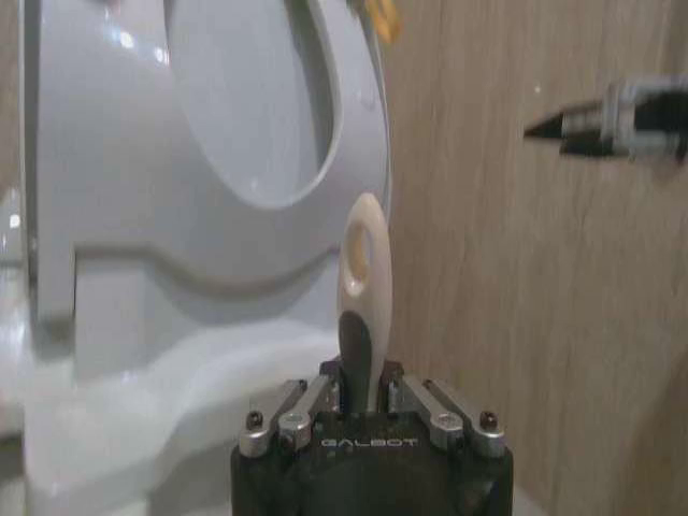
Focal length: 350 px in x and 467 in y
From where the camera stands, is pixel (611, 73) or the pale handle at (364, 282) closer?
pale handle at (364, 282)
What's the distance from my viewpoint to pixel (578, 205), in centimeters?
59
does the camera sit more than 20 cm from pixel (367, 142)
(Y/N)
Y
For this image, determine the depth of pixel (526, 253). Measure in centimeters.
65
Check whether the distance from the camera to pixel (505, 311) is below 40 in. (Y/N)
Y
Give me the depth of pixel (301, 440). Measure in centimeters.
12
